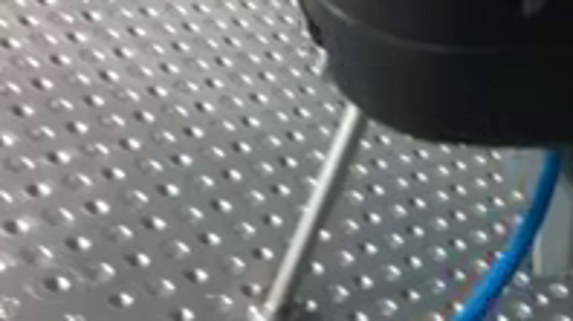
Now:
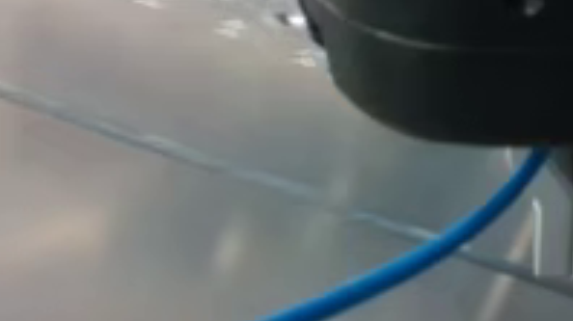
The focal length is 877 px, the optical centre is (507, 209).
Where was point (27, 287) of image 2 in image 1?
out of view
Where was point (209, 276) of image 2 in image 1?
out of view
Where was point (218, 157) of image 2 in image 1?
out of view
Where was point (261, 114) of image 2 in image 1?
out of view
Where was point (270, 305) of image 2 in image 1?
out of view
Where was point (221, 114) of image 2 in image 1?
out of view
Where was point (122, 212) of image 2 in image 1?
out of view
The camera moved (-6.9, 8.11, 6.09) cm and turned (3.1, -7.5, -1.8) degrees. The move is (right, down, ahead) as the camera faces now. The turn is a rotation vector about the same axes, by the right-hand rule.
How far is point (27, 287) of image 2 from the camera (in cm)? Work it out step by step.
Match in image 1: out of view, so can't triangulate
Estimated depth ≈ 14.3 cm
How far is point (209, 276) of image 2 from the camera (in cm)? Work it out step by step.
Match in image 1: out of view, so can't triangulate
Estimated depth ≈ 15.9 cm
